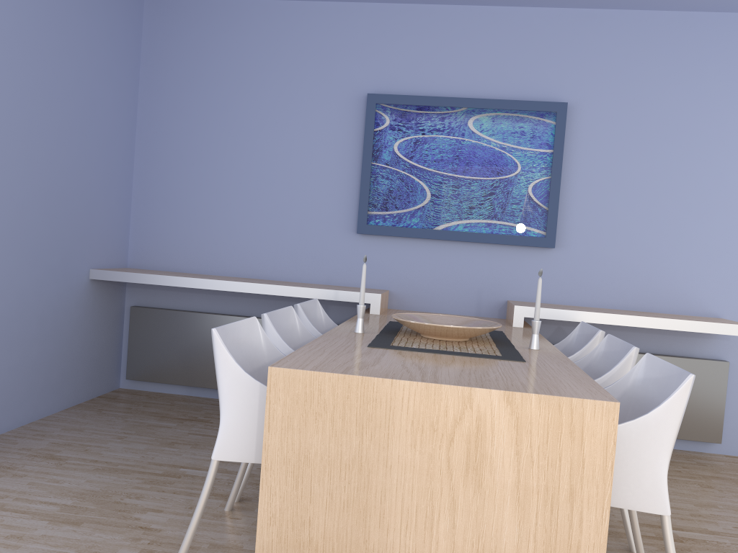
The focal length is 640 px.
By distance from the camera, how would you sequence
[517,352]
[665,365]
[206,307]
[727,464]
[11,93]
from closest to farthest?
1. [665,365]
2. [517,352]
3. [11,93]
4. [727,464]
5. [206,307]

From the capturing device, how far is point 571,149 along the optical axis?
4018 mm

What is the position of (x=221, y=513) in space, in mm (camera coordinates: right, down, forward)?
(-585, 940, 2539)

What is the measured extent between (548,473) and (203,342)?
297cm

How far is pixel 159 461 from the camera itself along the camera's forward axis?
10.0ft

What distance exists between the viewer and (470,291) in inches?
162

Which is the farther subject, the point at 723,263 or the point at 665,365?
the point at 723,263

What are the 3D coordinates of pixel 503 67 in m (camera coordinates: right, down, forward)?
(0.85, -1.33, 4.06)

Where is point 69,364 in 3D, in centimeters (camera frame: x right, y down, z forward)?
(-180, 53, 383)

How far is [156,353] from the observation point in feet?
14.2

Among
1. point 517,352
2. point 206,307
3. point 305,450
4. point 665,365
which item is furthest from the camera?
point 206,307

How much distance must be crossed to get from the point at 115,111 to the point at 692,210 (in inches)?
145

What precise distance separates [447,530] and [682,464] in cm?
246

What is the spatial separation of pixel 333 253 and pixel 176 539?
7.48 feet

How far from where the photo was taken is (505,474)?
1.81m

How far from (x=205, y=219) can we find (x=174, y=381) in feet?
3.68

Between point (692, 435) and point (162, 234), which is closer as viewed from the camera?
point (692, 435)

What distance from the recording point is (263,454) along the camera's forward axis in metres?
1.90

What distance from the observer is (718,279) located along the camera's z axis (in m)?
3.92

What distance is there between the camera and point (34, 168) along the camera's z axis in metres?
3.37

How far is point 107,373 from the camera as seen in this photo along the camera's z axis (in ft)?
14.0

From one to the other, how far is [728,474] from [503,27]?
2.96 meters

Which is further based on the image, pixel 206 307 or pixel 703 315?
pixel 206 307
